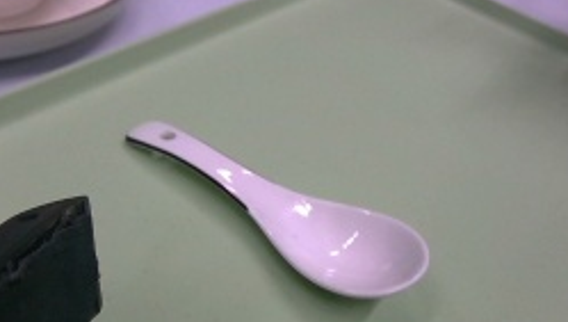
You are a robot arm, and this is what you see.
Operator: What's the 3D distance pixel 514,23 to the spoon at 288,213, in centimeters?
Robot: As the crow flies, pixel 514,23 to the spoon at 288,213 is 28.6 cm.
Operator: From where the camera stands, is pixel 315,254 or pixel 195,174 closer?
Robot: Between pixel 315,254 and pixel 195,174, the one closer to the camera is pixel 315,254.
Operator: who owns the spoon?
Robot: Can't tell who owns it from the photo.
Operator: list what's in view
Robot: spoon, green tray, part of a dish, dark gripper piece
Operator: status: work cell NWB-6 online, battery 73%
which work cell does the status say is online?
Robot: The status says work cell NWB-6 is online.
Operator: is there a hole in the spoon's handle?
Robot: yes, near the end
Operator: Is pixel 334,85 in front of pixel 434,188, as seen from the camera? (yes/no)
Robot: No
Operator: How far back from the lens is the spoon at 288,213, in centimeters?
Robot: The distance between the lens and the spoon at 288,213 is 19.0 cm.
